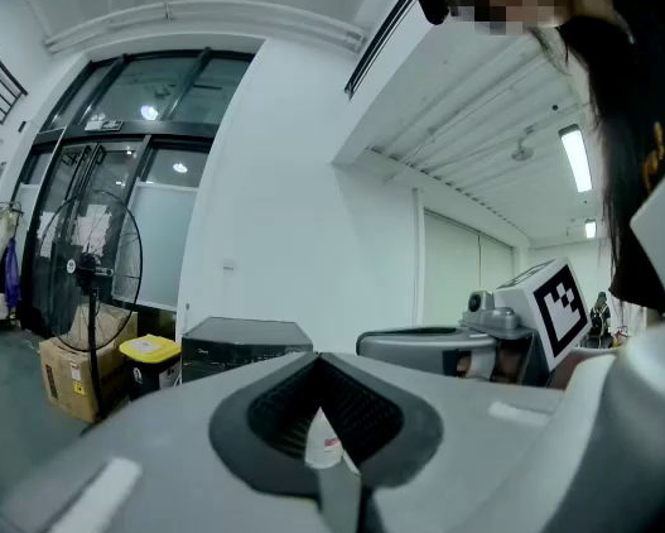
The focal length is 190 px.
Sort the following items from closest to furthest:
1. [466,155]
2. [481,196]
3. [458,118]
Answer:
[458,118] < [466,155] < [481,196]

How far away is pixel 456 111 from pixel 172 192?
2.788m

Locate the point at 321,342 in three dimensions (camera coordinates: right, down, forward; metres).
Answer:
(-0.094, 0.679, 1.622)

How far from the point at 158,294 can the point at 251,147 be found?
1.680 m

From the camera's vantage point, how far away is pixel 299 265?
5.244 feet

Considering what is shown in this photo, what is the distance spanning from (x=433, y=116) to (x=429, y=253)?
1.617 meters

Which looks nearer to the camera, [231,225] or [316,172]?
[231,225]

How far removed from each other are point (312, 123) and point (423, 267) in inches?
79.63

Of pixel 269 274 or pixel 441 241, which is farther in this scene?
pixel 441 241

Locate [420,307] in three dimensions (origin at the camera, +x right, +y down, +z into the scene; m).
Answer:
(0.998, 0.464, 2.048)

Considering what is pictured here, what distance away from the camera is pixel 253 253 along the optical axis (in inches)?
57.51

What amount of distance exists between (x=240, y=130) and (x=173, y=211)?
41.09 inches

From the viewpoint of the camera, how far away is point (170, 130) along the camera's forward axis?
4.493 ft

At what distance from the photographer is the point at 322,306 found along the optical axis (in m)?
1.649

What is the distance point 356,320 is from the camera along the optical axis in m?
1.765

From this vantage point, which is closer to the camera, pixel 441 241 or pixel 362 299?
pixel 362 299

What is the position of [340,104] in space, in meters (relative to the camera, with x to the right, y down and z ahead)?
(0.129, -1.989, 1.902)

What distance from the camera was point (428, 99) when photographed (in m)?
1.159

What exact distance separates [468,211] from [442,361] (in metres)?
3.290

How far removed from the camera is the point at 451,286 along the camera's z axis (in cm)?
253.8

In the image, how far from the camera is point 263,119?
60.72 inches

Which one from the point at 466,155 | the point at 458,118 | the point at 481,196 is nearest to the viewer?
the point at 458,118

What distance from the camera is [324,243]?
5.566 feet
